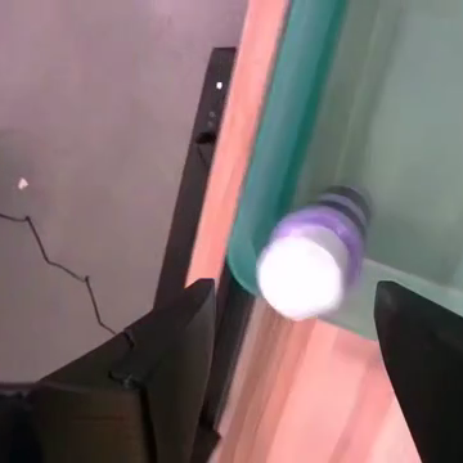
Any idea how wide the white cap @ <302, 259> is (millimetres)?
Answer: ~26 mm
Tell me the distance from the viewpoint to the white cap @ <302, 259>. Give it in millimetres.
Answer: ~126 mm
